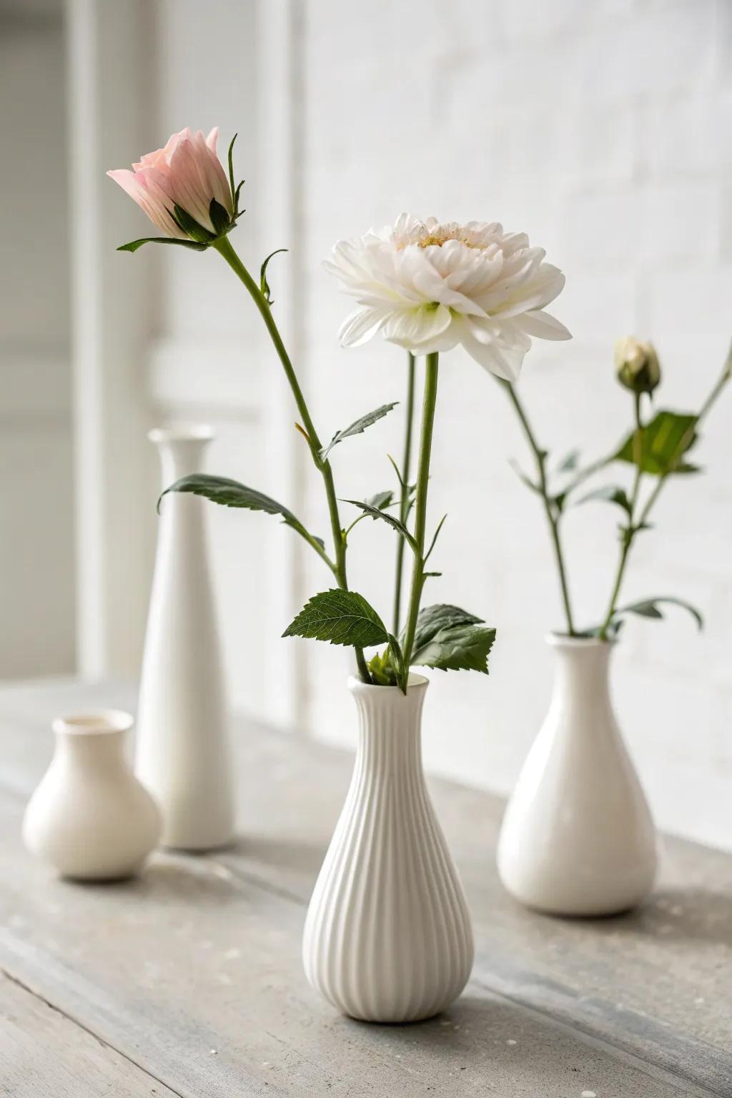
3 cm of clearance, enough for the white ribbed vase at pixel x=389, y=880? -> No
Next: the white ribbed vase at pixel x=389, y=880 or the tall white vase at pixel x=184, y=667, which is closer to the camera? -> The white ribbed vase is nearer the lens.
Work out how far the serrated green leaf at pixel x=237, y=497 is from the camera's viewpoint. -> Approximately 83.6 cm.
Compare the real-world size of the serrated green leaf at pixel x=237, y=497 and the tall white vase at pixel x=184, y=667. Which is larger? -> The tall white vase is the larger one.
